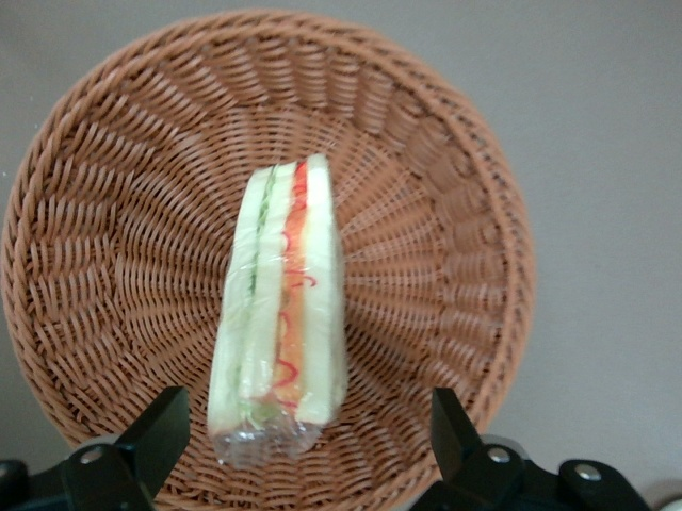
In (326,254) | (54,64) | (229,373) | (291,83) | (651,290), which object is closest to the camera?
(229,373)

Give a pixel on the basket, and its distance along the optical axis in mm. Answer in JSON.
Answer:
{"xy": [448, 244], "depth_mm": 260}

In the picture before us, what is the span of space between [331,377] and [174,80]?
181 millimetres

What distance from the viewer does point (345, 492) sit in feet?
0.81

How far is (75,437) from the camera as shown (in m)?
0.24

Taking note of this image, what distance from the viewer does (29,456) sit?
29.3 centimetres

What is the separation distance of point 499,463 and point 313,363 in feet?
0.27

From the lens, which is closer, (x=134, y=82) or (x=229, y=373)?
(x=229, y=373)

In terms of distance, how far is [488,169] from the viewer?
0.22 m

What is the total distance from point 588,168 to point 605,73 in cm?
6.1

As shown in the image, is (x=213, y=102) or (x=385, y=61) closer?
(x=385, y=61)

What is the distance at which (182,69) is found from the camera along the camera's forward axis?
0.724ft

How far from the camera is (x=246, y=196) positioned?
0.23 metres

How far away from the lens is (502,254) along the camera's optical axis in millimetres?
225

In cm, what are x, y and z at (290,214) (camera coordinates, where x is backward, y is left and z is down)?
(-20.9, 2.7, -2.4)

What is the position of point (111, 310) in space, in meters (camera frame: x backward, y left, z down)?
(-0.267, 0.151, 0.032)

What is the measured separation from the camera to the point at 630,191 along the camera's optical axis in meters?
0.28

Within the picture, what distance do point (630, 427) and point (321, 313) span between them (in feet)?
0.86
